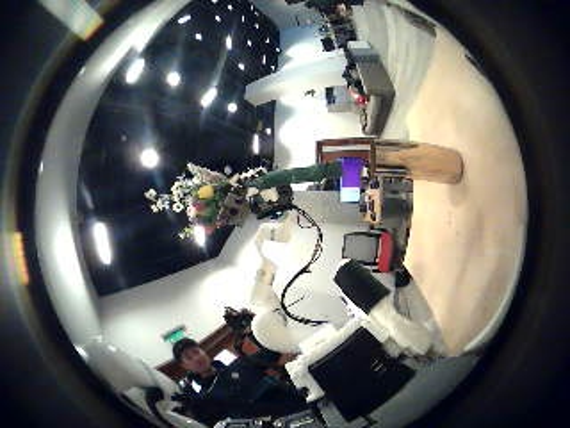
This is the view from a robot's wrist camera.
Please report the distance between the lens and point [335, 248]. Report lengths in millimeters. Its depth is about 2149 mm.
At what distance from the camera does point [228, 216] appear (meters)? Roughly 0.337 m from the viewpoint.
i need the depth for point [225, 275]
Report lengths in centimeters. About 238.6 cm.
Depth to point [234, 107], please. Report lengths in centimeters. That's 295.7 cm.
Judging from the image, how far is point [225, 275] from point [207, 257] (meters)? Somewhere around 0.940 m.
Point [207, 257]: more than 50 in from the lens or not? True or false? True.
